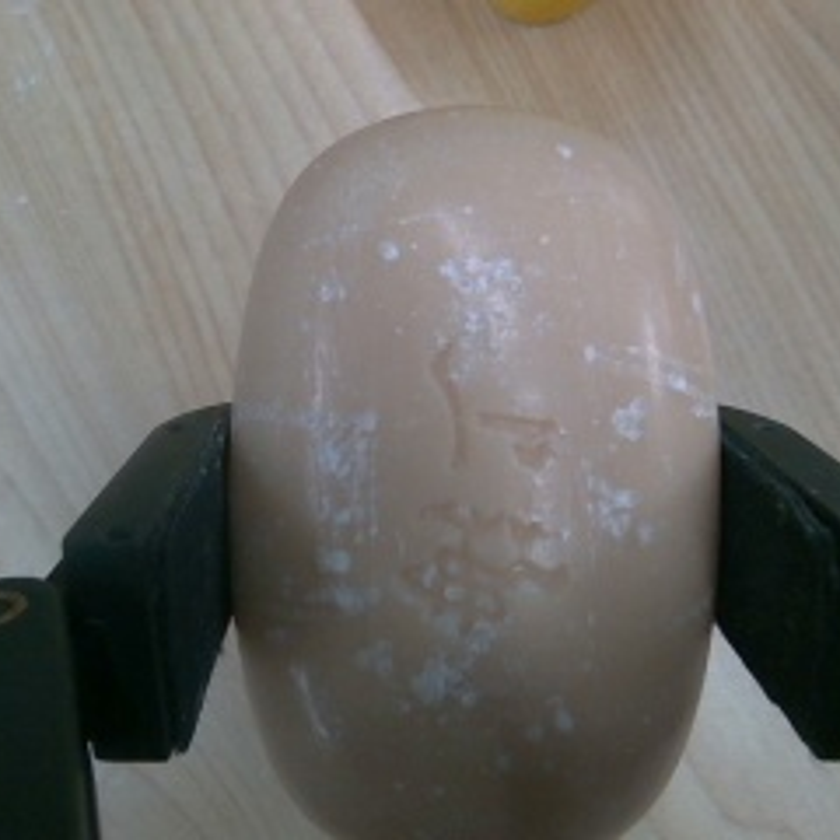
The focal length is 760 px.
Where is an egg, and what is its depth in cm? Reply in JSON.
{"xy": [474, 442], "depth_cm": 7.5}
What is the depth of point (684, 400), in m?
0.081
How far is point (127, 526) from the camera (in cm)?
7.0
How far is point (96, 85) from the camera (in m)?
0.173
